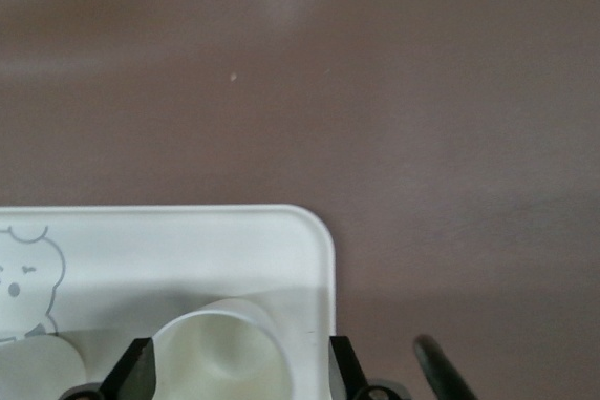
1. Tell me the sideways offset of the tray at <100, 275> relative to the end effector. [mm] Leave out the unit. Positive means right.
-102
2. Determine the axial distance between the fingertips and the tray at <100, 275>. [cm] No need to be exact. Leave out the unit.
11
